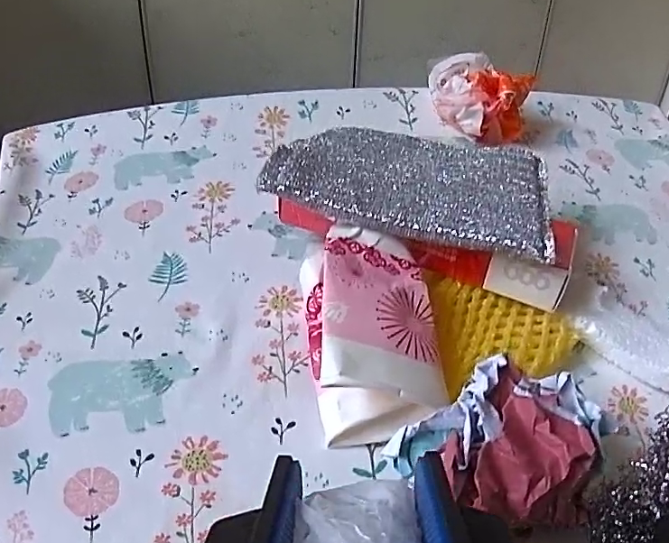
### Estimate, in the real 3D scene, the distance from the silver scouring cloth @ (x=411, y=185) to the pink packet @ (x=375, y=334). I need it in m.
About 0.082 meters

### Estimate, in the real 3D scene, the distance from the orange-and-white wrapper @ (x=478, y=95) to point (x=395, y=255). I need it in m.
About 0.170 meters

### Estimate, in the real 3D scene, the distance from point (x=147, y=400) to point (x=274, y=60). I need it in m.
About 0.928 meters

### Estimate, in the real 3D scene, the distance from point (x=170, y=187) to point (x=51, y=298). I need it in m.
About 0.101 meters

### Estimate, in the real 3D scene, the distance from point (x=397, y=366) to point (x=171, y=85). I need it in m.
About 0.971 meters

